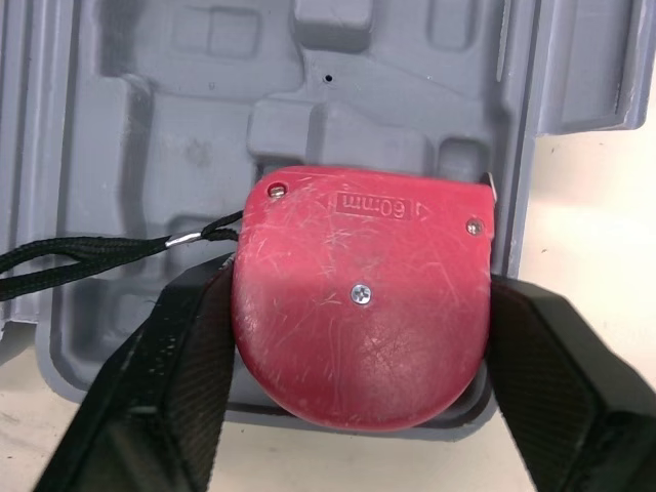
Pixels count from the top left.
Operator: width of the red D-shaped plastic tape measure near (361,289)?
Robot: 56 mm
